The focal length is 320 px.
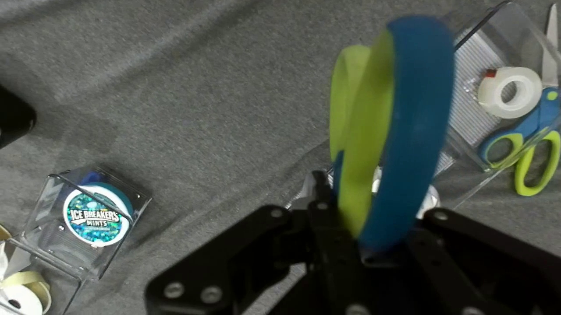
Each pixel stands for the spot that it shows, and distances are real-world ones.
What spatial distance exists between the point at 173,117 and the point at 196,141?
38mm

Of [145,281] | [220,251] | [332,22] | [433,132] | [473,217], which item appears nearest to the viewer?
[433,132]

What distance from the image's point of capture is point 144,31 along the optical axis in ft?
1.165

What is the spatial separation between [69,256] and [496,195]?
527 mm

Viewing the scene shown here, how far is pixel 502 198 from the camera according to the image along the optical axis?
0.396 m

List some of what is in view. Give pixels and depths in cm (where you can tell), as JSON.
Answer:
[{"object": "clear compartment tray", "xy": [499, 35]}, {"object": "tape roll", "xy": [509, 92], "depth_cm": 34.8}, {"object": "clear mint container", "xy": [94, 216]}]

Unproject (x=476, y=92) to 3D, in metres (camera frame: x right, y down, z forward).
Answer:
(0.217, -0.074, 0.357)

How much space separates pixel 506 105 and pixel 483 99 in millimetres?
23

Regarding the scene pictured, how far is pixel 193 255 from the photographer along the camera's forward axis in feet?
0.317

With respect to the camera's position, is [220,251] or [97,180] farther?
[97,180]

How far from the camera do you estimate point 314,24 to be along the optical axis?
343 mm

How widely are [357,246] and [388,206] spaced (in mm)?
18

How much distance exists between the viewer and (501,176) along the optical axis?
0.386 meters

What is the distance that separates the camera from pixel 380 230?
3.65 inches

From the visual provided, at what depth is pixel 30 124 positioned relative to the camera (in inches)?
15.12

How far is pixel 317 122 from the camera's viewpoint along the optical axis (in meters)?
0.374

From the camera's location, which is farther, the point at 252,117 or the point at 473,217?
the point at 473,217

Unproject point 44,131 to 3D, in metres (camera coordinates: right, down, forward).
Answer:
(-0.290, -0.034, 0.396)
